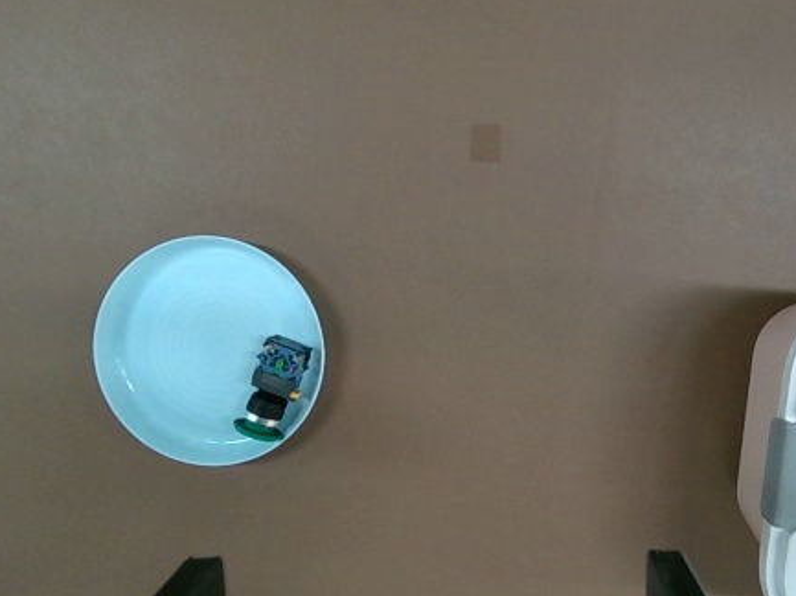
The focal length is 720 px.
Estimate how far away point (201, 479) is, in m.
0.59
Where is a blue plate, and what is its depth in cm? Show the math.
Location: (177, 335)
Opposite edges: (125, 267), (291, 432)
Size in the image = sqrt((291 - 125)^2 + (432 - 267)^2) = 234 px
Actual size ≈ 18.5 cm
Distance from the camera = focal length * actual size / size in the image = 720 * 18.5 / 234 = 56.9 cm
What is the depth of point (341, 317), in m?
0.58
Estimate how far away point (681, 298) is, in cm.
57.3
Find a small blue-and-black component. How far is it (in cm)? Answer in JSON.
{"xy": [274, 378], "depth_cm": 54.8}
